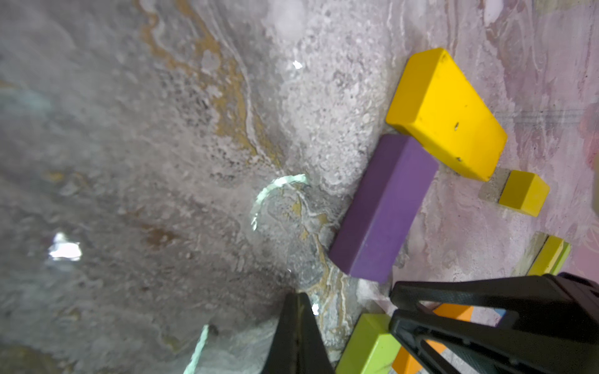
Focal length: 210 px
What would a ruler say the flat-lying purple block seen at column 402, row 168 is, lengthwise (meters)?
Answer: 0.059 m
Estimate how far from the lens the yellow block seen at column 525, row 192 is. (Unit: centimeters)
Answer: 17.3 cm
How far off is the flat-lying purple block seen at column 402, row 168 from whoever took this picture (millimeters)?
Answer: 87 mm
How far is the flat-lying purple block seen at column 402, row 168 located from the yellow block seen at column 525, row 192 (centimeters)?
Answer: 17.0 cm
